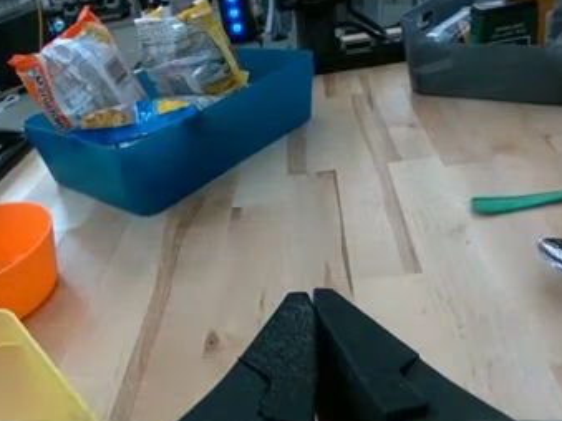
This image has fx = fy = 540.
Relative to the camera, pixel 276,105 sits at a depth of 52.7 cm.
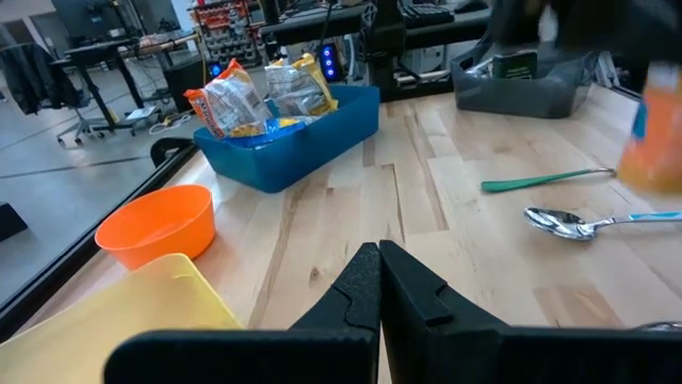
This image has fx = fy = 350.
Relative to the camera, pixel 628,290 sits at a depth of 24.0 cm.
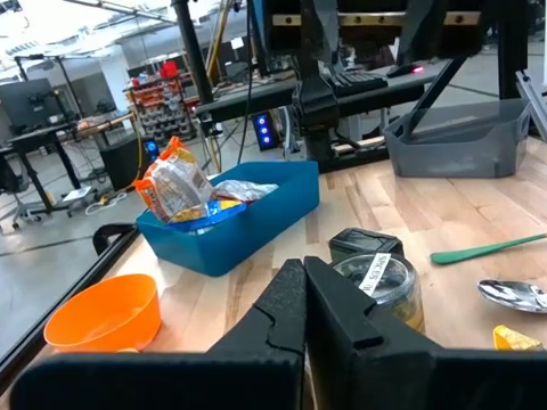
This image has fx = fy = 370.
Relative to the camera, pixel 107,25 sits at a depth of 441.5 cm.
